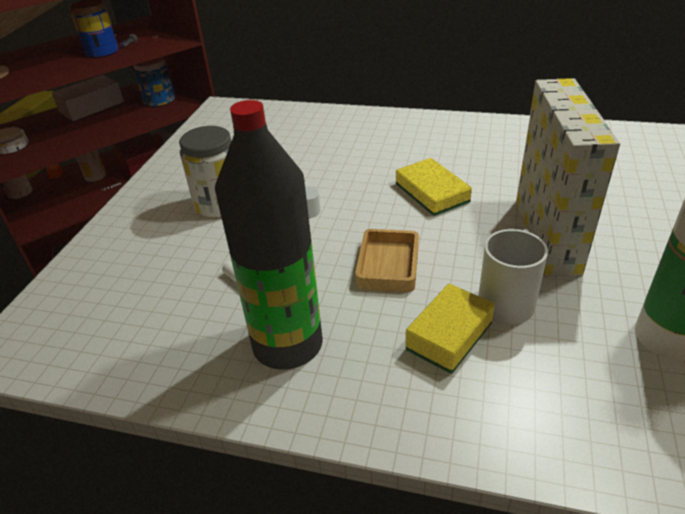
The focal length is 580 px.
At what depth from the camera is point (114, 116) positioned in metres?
1.558

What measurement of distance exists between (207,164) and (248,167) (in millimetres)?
356

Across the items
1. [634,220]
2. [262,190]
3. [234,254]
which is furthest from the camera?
[634,220]

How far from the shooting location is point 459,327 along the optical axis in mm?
667

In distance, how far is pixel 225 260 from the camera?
0.841 metres

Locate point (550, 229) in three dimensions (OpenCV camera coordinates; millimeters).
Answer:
(267, -36, 739)

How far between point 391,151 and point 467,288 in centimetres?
37.9

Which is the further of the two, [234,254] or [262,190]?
[234,254]

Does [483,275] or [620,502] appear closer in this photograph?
[620,502]

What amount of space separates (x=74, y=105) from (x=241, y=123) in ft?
4.054

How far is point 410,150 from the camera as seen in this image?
3.459 ft

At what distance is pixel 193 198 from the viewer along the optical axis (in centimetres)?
91.0

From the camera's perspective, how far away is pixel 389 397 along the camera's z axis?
642 mm

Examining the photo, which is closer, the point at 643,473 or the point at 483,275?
the point at 643,473

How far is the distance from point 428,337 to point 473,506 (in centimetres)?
73.4

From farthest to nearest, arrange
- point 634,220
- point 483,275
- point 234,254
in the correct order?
point 634,220
point 483,275
point 234,254

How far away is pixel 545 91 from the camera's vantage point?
29.85 inches

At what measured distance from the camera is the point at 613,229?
0.846 m

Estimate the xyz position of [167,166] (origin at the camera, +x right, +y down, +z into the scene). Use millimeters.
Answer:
(-321, -166, 1058)

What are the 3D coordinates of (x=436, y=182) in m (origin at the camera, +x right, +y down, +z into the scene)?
(0.149, -0.117, 0.914)

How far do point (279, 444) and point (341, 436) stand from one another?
65 mm

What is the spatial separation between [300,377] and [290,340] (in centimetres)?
5.1

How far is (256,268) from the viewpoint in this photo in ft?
1.902
